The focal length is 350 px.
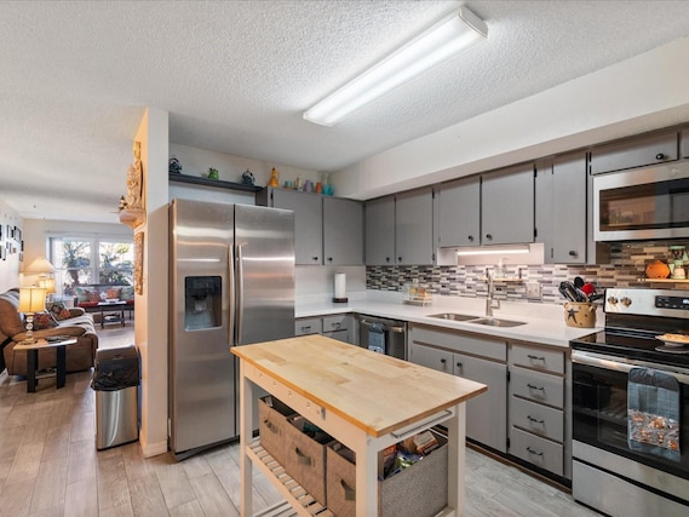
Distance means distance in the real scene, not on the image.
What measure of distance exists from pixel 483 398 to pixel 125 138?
143 inches

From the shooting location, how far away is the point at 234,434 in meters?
2.66

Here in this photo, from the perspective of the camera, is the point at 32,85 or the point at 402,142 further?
the point at 402,142

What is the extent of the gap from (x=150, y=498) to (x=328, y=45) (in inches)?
107

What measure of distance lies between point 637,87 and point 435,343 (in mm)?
2002

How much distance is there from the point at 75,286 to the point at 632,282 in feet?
34.8

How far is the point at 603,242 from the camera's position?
2368mm

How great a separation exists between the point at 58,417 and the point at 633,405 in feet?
14.0

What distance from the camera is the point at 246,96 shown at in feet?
7.65

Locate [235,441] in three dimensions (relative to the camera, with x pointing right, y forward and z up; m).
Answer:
(-0.84, 2.70, -1.40)

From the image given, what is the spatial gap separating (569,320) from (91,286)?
9816mm

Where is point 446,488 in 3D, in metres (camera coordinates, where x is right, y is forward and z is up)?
(0.38, 1.35, -0.87)

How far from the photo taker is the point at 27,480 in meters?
2.19

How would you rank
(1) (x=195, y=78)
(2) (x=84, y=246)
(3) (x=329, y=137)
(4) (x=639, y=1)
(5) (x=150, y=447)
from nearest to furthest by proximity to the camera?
(4) (x=639, y=1), (1) (x=195, y=78), (5) (x=150, y=447), (3) (x=329, y=137), (2) (x=84, y=246)

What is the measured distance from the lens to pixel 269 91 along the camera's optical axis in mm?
2269

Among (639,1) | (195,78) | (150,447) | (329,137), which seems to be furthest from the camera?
(329,137)

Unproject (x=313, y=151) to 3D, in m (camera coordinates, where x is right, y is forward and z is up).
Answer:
(-0.31, 3.47, 1.04)

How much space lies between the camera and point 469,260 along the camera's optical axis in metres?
3.33

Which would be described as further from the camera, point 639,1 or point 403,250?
point 403,250

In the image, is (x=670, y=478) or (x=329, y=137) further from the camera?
(x=329, y=137)

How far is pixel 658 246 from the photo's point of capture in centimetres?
227

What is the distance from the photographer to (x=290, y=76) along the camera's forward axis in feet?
6.89

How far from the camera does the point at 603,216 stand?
2.24 meters
